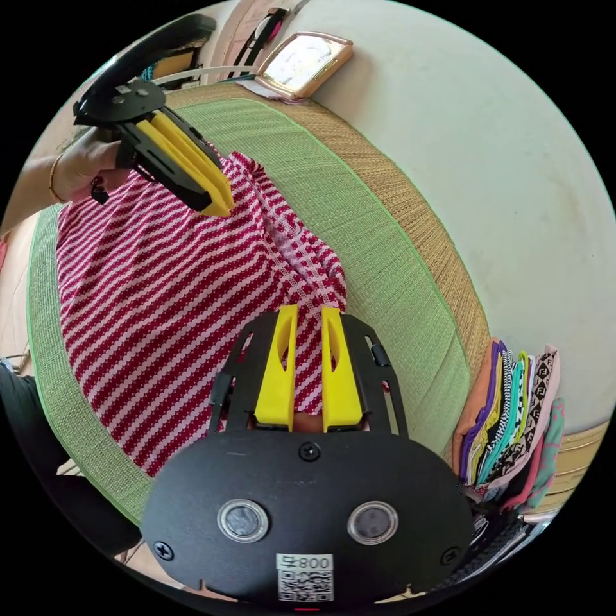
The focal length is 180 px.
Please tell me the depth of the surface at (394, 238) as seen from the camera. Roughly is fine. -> It's 271 mm away.
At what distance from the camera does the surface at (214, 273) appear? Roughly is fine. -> The depth is 151 mm.
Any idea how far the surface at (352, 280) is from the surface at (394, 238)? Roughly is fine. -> Estimated: 136 mm.
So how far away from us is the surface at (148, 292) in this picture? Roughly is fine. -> I'd estimate 125 mm.
